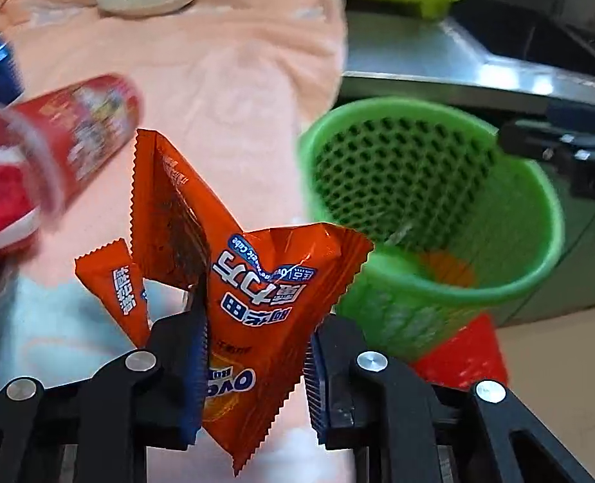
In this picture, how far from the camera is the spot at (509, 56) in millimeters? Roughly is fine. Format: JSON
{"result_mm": 508}
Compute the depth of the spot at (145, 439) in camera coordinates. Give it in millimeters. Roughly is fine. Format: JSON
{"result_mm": 68}
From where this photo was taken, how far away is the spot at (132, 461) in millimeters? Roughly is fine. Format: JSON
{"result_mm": 54}
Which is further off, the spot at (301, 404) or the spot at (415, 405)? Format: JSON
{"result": "spot at (301, 404)"}
